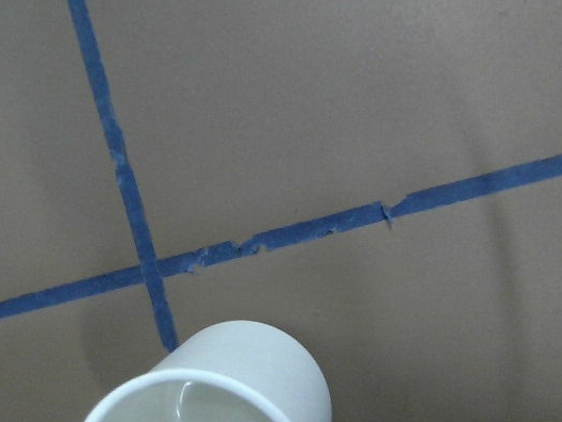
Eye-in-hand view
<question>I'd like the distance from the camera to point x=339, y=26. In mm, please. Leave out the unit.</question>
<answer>241</answer>
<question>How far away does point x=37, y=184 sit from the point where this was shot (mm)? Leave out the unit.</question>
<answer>271</answer>
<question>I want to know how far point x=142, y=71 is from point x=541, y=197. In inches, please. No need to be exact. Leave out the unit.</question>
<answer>8</answer>
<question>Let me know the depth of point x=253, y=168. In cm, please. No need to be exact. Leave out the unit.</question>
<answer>25</answer>
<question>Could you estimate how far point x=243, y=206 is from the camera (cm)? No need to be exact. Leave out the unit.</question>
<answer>25</answer>
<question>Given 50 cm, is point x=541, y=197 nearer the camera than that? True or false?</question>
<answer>true</answer>
